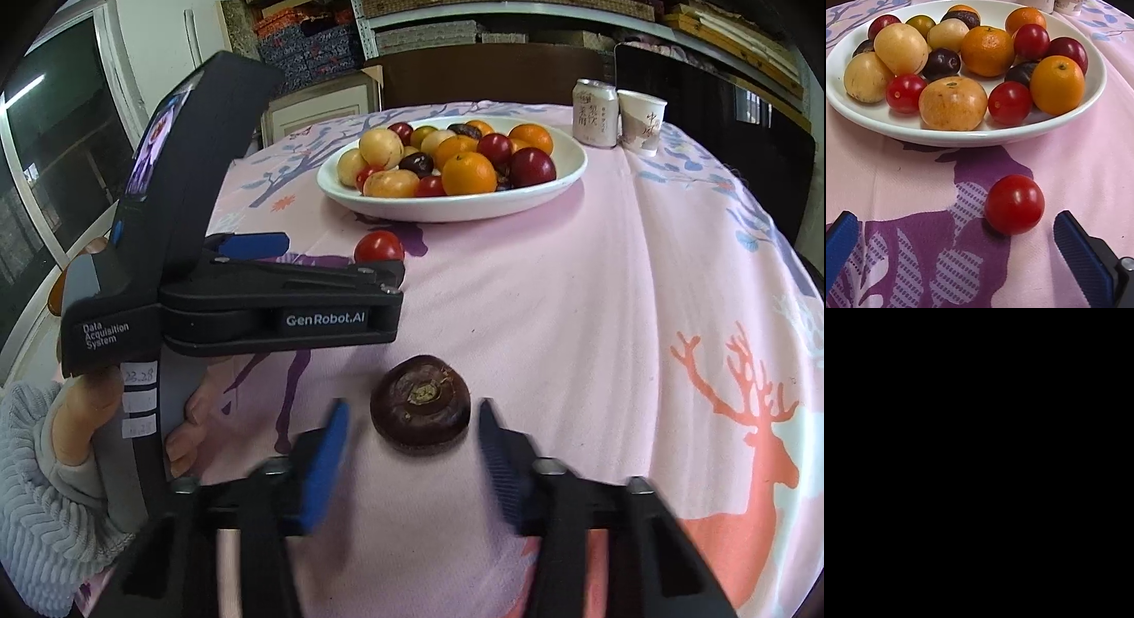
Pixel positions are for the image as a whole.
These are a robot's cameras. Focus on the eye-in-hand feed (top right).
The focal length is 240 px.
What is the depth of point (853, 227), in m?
0.106
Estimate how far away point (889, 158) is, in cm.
15.7
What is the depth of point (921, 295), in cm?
10.2
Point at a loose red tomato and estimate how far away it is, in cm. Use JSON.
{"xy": [1014, 204], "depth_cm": 10.7}
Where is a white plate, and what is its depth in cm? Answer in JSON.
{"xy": [959, 137], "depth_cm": 11.8}
